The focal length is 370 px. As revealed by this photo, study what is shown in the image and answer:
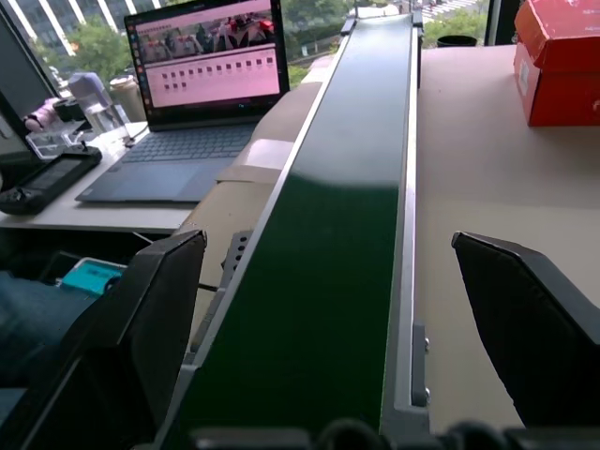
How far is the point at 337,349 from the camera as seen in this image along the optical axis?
0.148 meters

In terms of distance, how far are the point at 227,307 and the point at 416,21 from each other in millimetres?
463

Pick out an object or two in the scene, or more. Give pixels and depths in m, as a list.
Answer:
- green conveyor belt (337, 215): 0.214 m

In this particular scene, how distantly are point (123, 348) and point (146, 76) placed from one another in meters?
0.752

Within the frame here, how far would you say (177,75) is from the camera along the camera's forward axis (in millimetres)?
664

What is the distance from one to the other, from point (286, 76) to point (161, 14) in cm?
25.1

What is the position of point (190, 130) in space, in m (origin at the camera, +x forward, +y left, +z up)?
(0.720, 0.214, 0.187)

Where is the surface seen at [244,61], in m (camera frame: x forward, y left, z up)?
(0.622, 0.095, 0.279)

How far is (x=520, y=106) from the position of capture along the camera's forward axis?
407mm

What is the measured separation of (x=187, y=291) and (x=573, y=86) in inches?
15.65

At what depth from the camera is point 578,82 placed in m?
0.331

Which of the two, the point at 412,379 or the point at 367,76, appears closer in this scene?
the point at 412,379

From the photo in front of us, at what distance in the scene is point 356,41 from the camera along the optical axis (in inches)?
18.04

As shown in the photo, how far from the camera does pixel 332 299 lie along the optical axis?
0.167 m

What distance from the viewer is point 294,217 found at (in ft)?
0.716

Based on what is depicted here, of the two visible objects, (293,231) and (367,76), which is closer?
(293,231)

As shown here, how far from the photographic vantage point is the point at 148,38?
0.665 m

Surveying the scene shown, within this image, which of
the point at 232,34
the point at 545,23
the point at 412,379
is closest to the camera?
the point at 412,379
